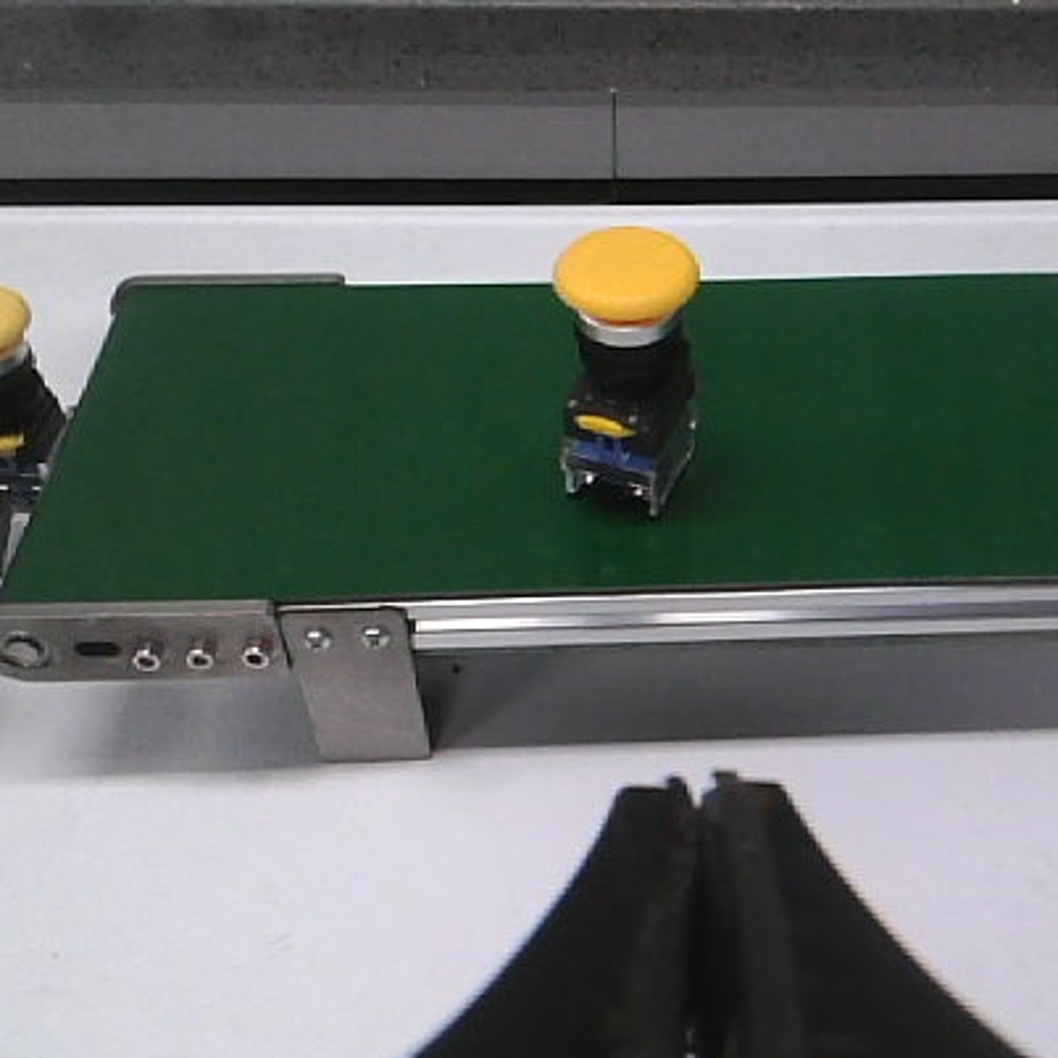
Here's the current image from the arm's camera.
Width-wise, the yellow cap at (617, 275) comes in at 0.037 m.
